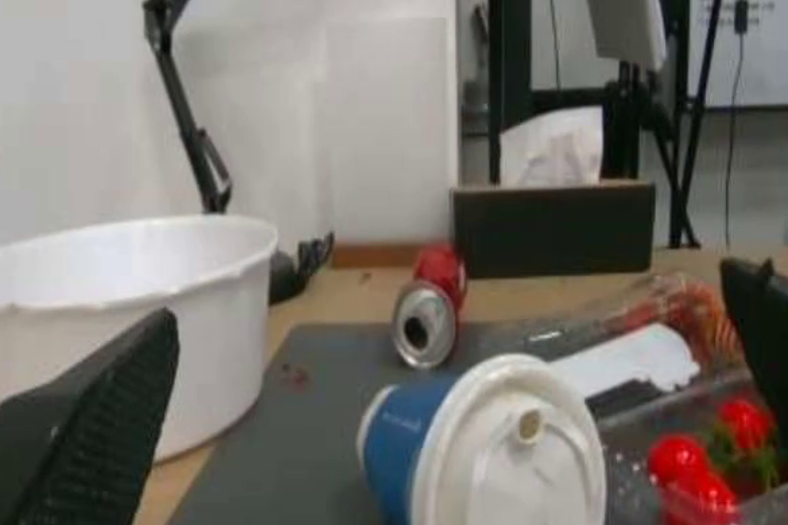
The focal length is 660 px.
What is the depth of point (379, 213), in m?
0.826
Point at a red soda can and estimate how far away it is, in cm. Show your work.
Location: (429, 306)
Edge pixels: (397, 299), (459, 311)
Size in the image = √((459 − 397)² + (311 − 299)²) = 63 px
True size ≈ 5.0 cm
Depth = focal length × true size / size in the image = 660 × 5.0 / 63 = 52.4 cm
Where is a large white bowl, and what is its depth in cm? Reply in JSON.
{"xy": [11, 322], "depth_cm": 37.1}
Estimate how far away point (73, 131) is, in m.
0.894
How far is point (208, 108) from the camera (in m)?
0.872
